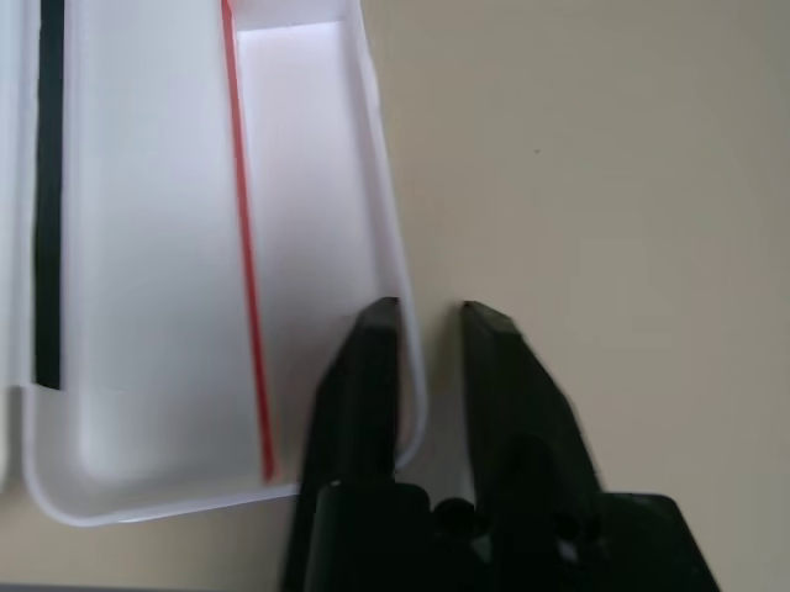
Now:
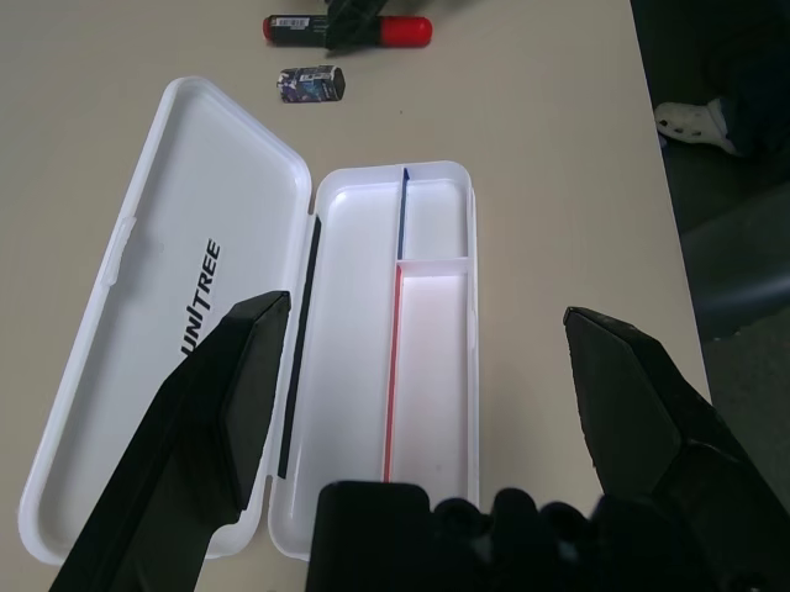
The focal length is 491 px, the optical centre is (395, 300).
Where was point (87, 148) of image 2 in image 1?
out of view
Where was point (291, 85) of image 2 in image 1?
out of view
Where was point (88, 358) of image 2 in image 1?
out of view
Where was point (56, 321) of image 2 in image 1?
out of view
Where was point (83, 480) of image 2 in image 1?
out of view
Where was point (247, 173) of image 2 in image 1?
out of view
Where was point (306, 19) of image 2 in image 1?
out of view
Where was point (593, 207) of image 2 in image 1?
out of view
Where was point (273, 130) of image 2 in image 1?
out of view
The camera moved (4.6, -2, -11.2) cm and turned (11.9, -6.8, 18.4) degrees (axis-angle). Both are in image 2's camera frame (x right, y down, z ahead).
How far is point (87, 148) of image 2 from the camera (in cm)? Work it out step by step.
In image 1: out of view, so can't triangulate
Estimated depth ≈ 35.2 cm
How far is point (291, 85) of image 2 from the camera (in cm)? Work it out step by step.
In image 1: out of view, so can't triangulate
Estimated depth ≈ 32.0 cm
